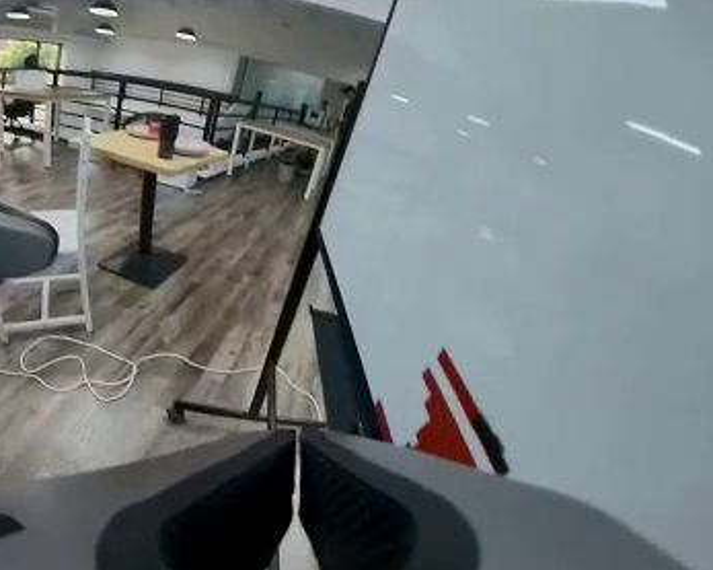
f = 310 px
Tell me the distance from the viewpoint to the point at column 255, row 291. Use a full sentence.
From the lens, the point at column 255, row 291 is about 1.775 metres away.
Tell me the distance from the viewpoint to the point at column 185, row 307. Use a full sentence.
From the lens, the point at column 185, row 307 is about 1.415 metres away.
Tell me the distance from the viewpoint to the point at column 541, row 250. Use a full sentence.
From the lens, the point at column 541, row 250 is about 0.163 metres away.
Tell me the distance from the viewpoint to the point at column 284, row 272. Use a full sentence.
From the lens, the point at column 284, row 272 is about 2.075 metres away.
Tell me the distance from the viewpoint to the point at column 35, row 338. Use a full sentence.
From the lens, the point at column 35, row 338 is about 0.845 metres away.
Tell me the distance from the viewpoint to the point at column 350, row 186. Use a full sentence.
From the lens, the point at column 350, row 186 is about 0.508 metres away.
